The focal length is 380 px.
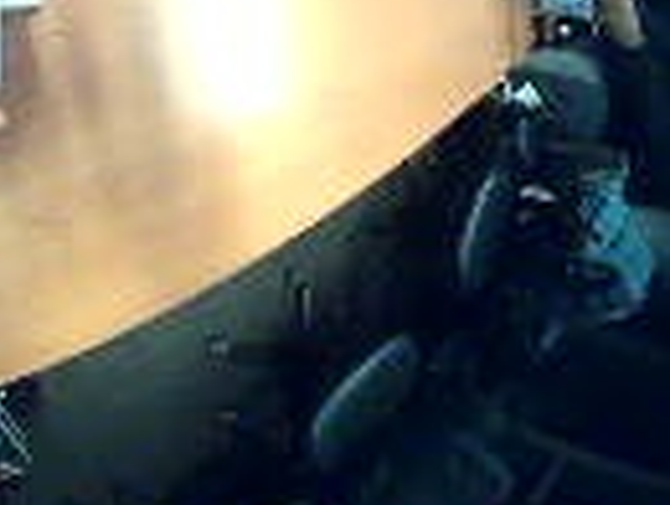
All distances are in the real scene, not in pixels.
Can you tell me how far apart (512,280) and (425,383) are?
1.941 feet

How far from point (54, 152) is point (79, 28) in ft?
0.299

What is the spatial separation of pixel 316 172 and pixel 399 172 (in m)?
1.650

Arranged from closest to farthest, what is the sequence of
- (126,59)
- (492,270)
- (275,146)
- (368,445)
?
(126,59), (275,146), (368,445), (492,270)

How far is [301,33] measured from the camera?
33.9cm

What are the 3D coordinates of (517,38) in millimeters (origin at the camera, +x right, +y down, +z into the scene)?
(491, -476, 864)

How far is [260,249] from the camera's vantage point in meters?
0.392

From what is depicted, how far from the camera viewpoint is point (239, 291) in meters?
1.430

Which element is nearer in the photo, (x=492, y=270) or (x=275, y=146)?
(x=275, y=146)

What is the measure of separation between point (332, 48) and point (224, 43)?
0.142 m

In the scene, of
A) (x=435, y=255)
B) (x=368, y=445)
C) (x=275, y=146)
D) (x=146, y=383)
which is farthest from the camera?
(x=435, y=255)

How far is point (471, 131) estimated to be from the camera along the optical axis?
237.9cm

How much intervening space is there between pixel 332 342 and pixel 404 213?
758mm

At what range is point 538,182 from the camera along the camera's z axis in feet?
7.325

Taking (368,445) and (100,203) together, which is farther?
(368,445)

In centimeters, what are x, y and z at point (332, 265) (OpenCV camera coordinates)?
(-1.0, 5.8, 180.9)

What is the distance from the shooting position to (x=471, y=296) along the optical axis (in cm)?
178.7

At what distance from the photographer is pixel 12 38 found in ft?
0.514

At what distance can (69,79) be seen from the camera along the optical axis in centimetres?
19.7

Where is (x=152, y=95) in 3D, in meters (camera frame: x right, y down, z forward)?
(-0.134, -0.114, 0.249)

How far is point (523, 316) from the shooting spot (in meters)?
1.763

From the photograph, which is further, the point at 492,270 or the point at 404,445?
the point at 492,270

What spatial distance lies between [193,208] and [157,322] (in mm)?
1027
